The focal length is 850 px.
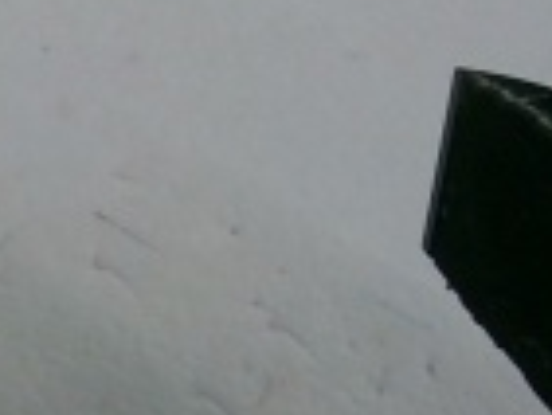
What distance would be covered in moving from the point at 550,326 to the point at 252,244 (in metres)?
0.078

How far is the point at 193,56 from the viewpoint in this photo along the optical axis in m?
0.192

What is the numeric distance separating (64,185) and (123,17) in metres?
0.049

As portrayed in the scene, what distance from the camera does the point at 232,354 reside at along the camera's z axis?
0.155m

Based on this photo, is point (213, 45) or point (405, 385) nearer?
point (405, 385)

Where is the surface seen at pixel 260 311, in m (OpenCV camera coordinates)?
(-0.003, 0.019, 0.161)

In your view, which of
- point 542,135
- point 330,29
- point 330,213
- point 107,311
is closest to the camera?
point 542,135

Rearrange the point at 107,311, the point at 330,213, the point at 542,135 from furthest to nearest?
the point at 330,213 → the point at 107,311 → the point at 542,135

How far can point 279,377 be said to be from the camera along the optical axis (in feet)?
0.508

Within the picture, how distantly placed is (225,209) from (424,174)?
0.043 m

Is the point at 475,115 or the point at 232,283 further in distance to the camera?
the point at 232,283

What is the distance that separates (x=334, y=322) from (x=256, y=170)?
0.035 m

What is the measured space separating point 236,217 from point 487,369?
0.051 metres

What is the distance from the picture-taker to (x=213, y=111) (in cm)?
18.5

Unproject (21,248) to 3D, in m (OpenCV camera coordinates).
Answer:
(-0.047, 0.008, 0.156)

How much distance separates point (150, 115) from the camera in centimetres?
18.0

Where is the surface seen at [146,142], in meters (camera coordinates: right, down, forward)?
(-0.027, -0.013, 0.176)

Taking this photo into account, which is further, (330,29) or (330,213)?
(330,29)

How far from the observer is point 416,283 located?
0.566 feet

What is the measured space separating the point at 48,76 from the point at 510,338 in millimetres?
114

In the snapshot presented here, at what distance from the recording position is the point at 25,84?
17.6 cm

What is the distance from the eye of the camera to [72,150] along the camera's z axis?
0.557 feet

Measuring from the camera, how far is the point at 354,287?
0.169m
